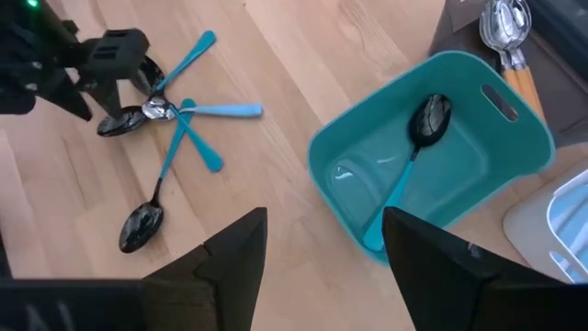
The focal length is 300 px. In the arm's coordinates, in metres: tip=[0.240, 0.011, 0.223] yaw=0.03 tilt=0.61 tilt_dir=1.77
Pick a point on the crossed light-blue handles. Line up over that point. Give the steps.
Crossed light-blue handles: at (223, 110)
Going straight down, the gripper lands at: (329, 233)
Error right in the image ≈ -0.130 m
Error up in the image ≈ 0.153 m
Image right, in the arm's axes = (cos(yaw), sin(yaw)) = (cos(0.03), sin(0.03)) = (1.000, 0.030)
Image up, in the arm's axes = (-sin(yaw), cos(yaw)) = (-0.030, 1.000)
Move = error right × image right + error up × image up = -0.130 × (1.000, 0.030) + 0.153 × (-0.030, 1.000) = (-0.135, 0.149) m
New position = tip + move = (0.240, 0.011) + (-0.135, 0.149) = (0.105, 0.160) m
Length of the move = √((-0.135)² + 0.149²) = 0.201 m
Lined up already (within 0.02 m)? 0.201 ≥ 0.02, so no
